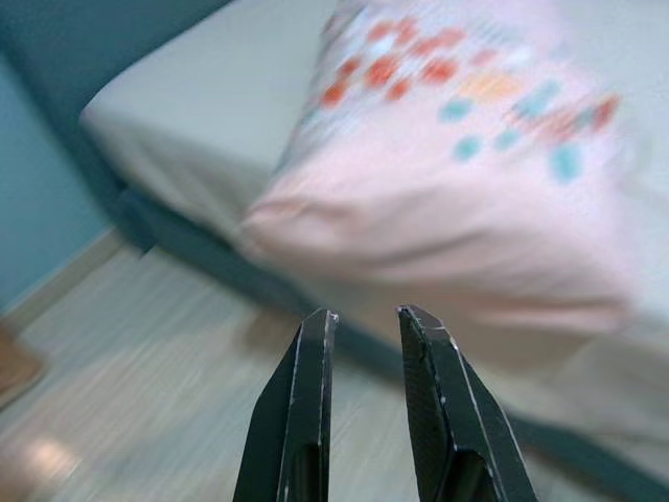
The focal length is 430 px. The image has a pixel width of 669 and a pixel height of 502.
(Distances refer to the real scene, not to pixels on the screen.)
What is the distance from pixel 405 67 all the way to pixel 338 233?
19.6cm

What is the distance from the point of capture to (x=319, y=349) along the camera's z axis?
0.088 metres

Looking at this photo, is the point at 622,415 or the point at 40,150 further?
the point at 40,150

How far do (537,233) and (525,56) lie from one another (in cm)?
21.6

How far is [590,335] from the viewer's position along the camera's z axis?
1.443ft

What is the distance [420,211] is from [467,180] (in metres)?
0.048

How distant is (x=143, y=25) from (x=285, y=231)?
725 millimetres

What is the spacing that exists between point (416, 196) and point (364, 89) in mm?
151

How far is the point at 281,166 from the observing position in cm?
43.8

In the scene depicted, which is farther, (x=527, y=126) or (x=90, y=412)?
(x=90, y=412)

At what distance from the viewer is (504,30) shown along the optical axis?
0.488m

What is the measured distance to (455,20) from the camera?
1.632ft

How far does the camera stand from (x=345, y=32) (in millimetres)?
546

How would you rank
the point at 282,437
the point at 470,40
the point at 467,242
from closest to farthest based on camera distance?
the point at 282,437
the point at 467,242
the point at 470,40

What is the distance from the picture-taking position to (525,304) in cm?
40.5

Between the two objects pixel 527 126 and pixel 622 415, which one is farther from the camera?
pixel 622 415

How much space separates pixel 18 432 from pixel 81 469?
0.516ft

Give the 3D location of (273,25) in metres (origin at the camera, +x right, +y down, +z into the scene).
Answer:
(-0.126, -0.452, 0.860)

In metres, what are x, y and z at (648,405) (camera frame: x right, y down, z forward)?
(0.332, 0.165, 0.453)

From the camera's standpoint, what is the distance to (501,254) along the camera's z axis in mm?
373

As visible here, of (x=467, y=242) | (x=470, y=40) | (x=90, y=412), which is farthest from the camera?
(x=90, y=412)

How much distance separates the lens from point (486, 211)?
0.360 meters

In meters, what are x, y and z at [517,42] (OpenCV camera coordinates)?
(0.204, -0.233, 0.479)
